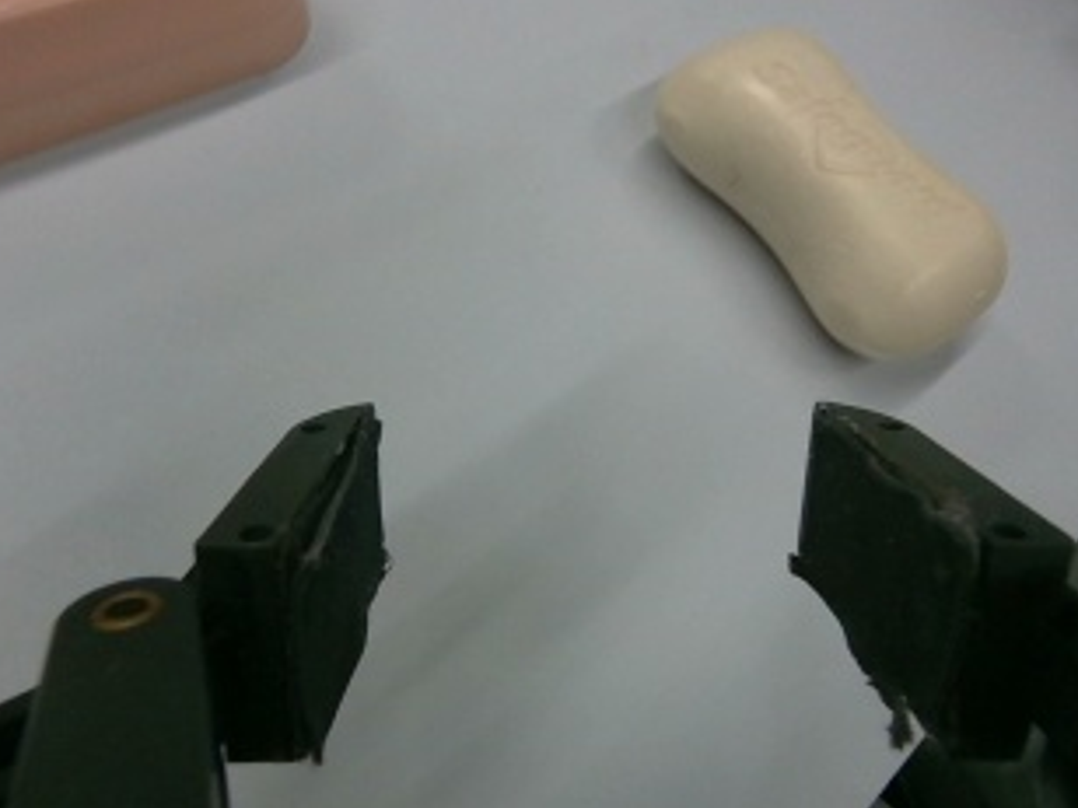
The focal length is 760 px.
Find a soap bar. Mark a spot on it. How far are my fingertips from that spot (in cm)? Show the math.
Where the fingertips would meet: pixel (597, 453), depth ≈ 11.4 cm
Soap bar: pixel (883, 239), depth ≈ 16.9 cm
Ahead = object depth - fingertip depth = 16.9 - 11.4 = 5.5 cm
Right of the fingertips ≈ 6.9 cm
Down from the fingertips ≈ -4.4 cm
Straight-line distance = sqrt(ahead^2 + right^2 + down^2) = sqrt(5.5^2 + 6.9^2 + (-4.4)^2) = 9.9 cm
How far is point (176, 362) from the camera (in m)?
0.161
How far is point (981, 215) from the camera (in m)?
0.175
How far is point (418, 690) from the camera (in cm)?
14.1
